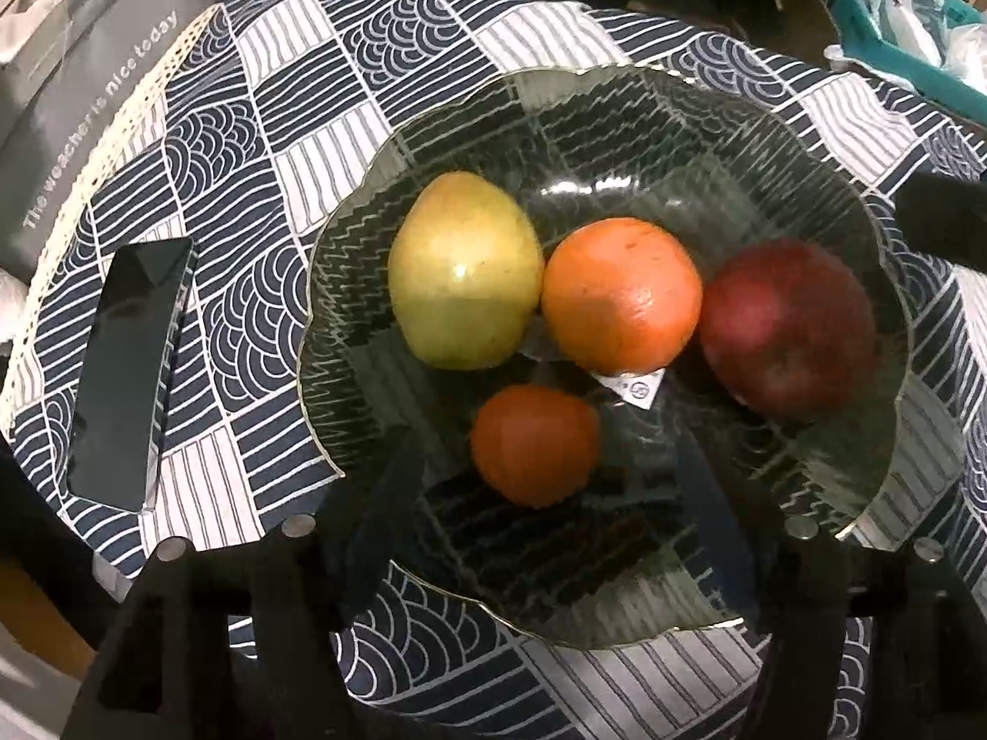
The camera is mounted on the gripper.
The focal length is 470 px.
Operator: In the picture, is the red apple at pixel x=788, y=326 further left or further right than the orange fruit at pixel x=621, y=288?
Robot: right
Operator: Looking at the gripper camera image, is the orange fruit at pixel x=621, y=288 wider than 4 centimeters? True or false?
Robot: true
